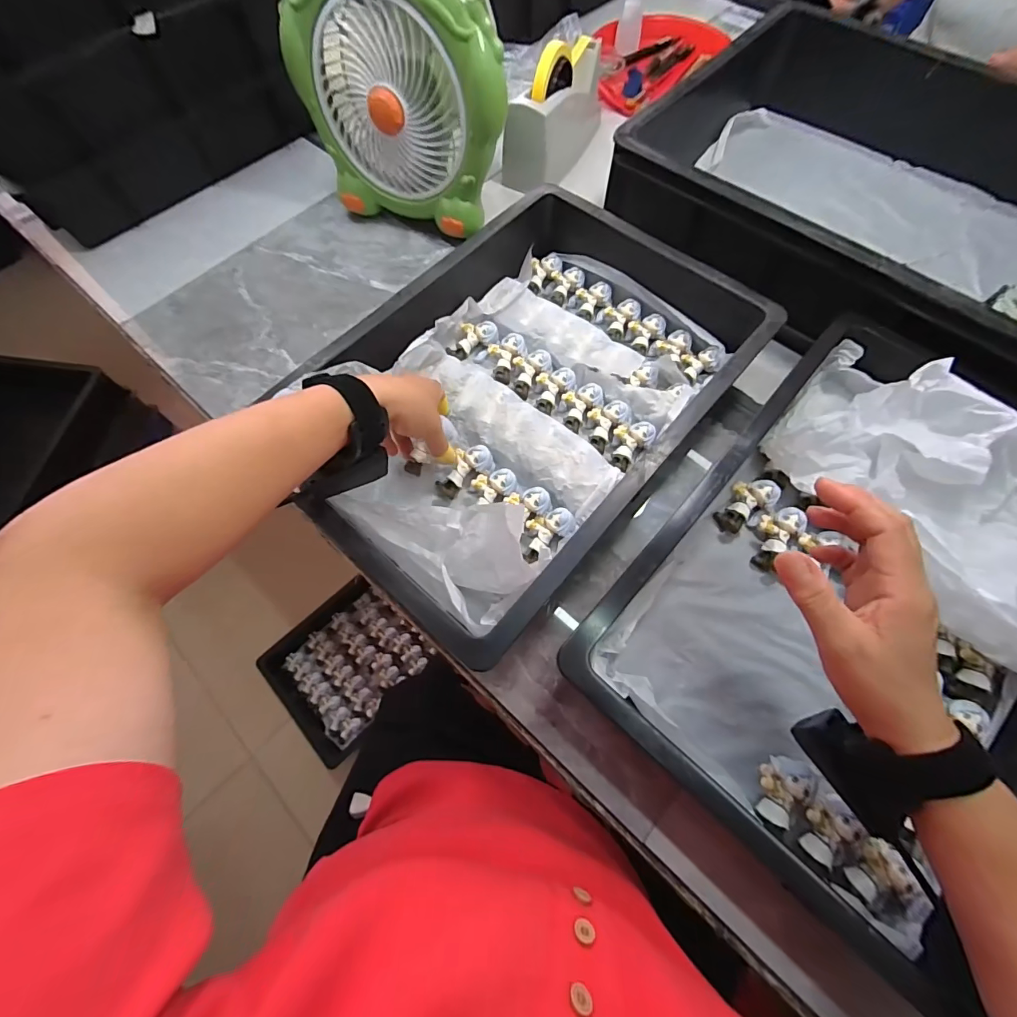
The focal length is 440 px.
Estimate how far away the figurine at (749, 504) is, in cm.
43.4
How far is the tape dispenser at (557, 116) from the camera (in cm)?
63.0
